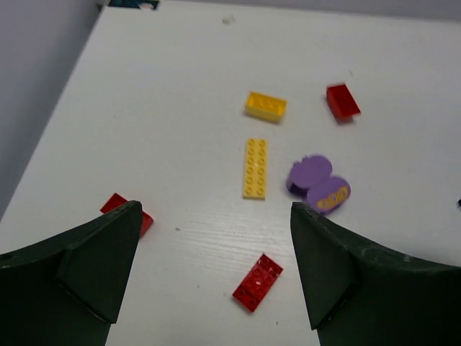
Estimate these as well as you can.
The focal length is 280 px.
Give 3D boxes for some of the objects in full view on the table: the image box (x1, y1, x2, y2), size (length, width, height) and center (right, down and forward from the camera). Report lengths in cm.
- red toy brick: [326, 84, 360, 122]; [6.6, 3.4, 2.4]; [18.2, -11.1, 46.7] cm
- yellow toy brick: [245, 92, 287, 123]; [6.2, 3.5, 2.1]; [5.7, -10.6, 46.5] cm

